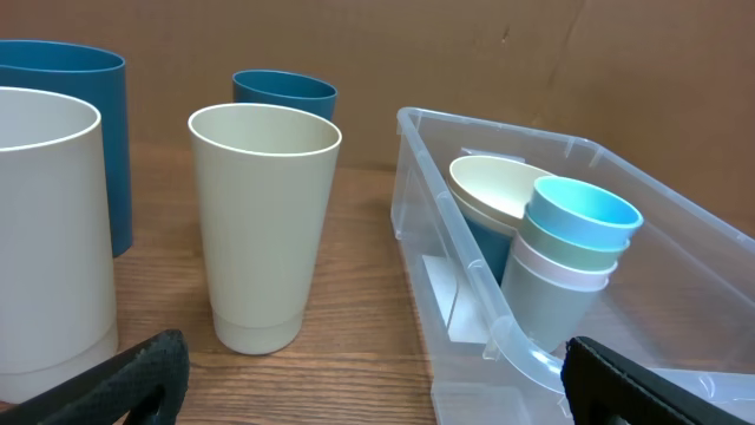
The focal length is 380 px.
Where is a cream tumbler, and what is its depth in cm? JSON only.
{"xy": [263, 259], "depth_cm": 23.4}
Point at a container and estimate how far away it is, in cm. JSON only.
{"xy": [669, 314], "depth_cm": 36.3}
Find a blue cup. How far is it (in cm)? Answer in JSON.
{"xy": [92, 77], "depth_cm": 26.4}
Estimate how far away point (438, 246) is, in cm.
28.1
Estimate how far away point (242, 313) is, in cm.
25.8
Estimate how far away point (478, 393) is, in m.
0.205
